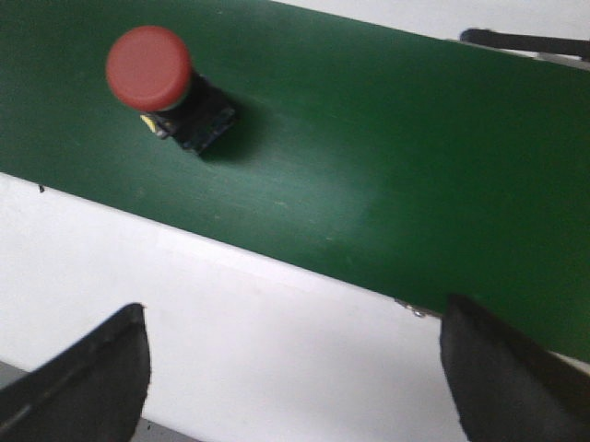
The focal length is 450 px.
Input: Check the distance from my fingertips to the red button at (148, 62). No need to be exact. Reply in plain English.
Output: Roughly 133 millimetres.
